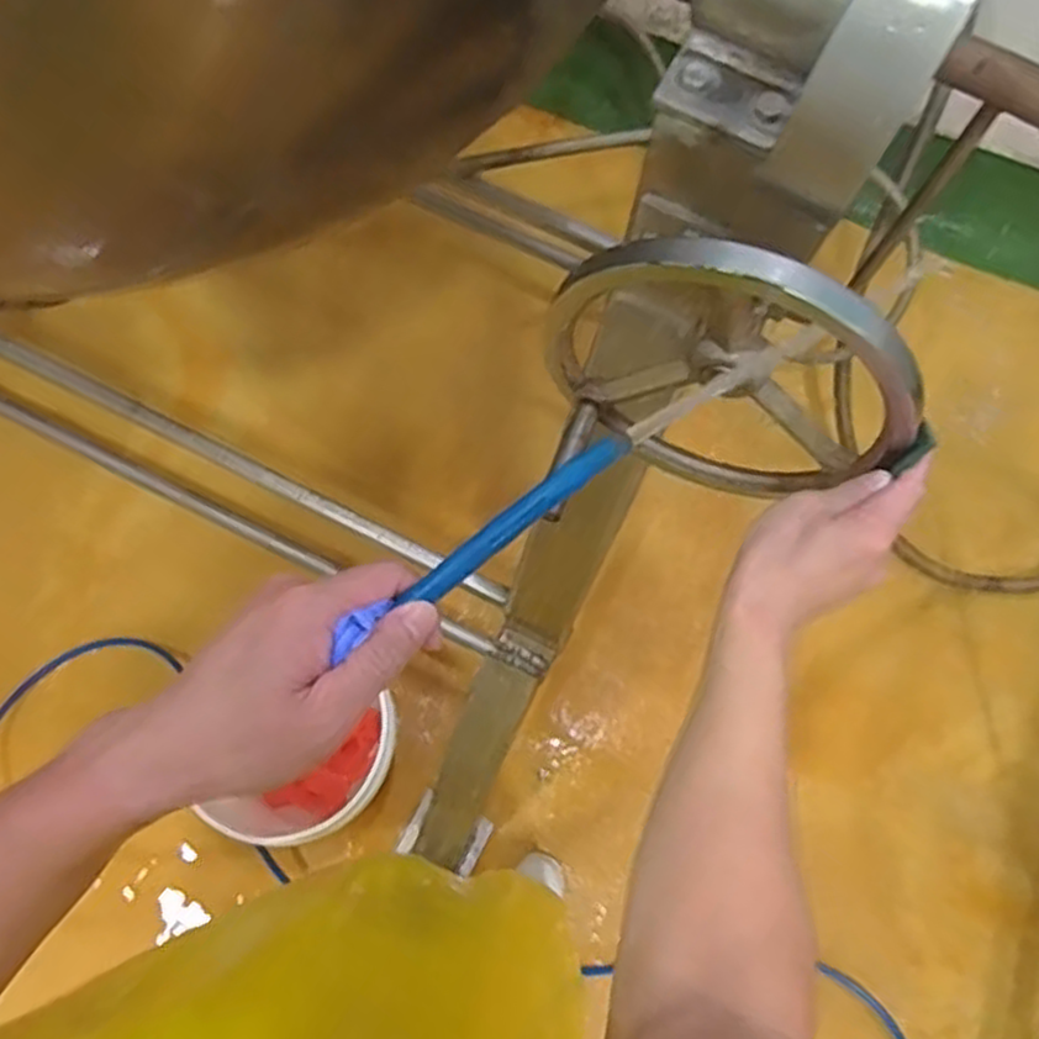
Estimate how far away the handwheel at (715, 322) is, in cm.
56.5
